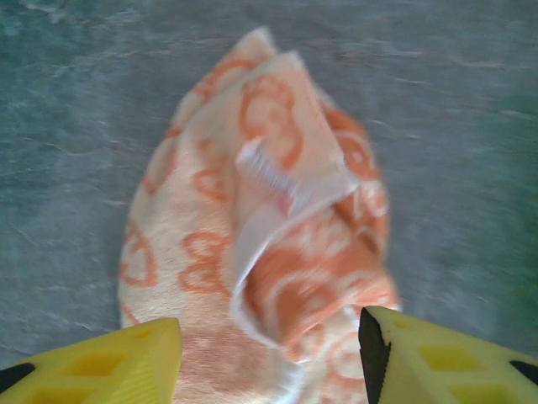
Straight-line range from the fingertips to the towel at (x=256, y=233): 70 mm.
